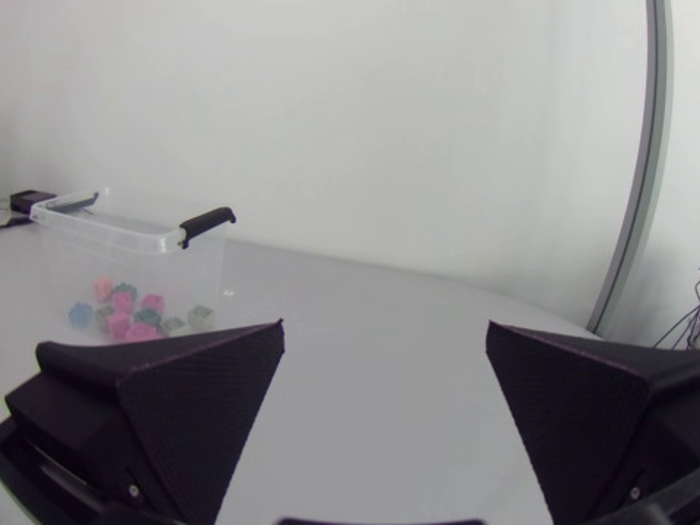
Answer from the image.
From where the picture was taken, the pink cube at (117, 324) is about 29.7 cm away.
